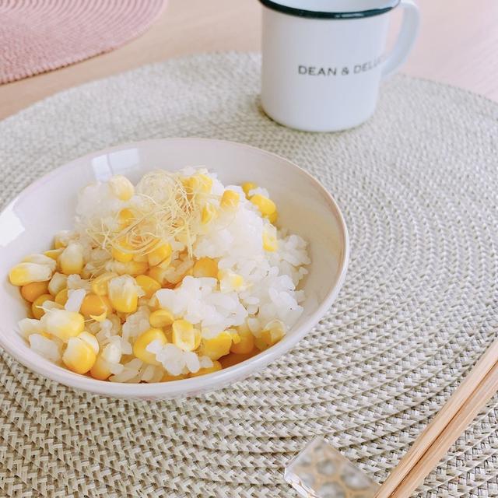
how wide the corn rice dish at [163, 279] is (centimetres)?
11.1 cm
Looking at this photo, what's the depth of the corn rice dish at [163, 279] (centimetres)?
35.7 cm
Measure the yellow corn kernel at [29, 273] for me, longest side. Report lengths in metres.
0.017 m
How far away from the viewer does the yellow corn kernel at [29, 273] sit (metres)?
0.357 m
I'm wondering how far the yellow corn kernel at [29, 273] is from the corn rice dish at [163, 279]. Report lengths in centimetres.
5.3 cm
